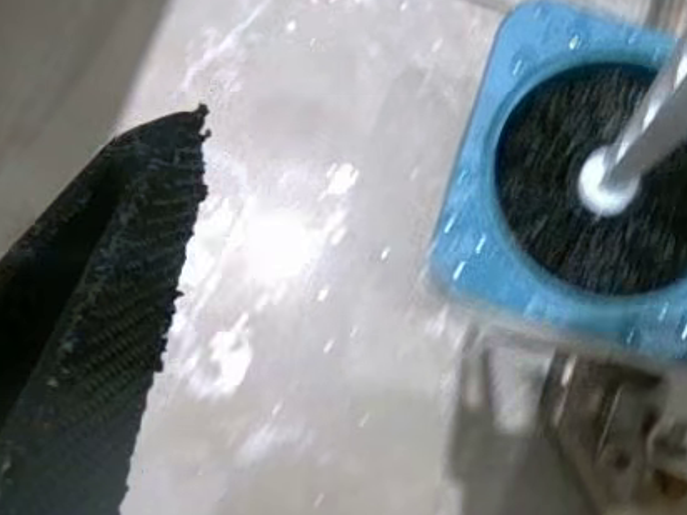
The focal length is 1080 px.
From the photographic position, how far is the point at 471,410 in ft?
1.65

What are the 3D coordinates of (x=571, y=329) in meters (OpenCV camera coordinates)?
(0.072, 0.022, 0.332)

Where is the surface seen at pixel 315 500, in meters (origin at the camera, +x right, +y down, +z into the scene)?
(-0.011, 0.112, 0.506)

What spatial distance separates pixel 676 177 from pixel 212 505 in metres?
0.28

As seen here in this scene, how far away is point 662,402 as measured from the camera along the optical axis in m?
0.42

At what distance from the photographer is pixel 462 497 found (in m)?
0.50

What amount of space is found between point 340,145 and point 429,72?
0.06 metres

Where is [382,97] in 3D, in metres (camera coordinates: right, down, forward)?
(0.020, -0.077, 0.513)

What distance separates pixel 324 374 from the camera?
50.9cm

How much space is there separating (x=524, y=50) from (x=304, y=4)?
201 millimetres

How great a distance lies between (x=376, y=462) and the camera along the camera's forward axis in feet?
1.66

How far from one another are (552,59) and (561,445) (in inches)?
8.53

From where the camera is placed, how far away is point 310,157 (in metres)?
0.51

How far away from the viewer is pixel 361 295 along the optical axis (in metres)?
0.51

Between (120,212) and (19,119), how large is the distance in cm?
44.5

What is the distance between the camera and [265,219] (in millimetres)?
513

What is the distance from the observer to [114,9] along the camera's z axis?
52.0cm
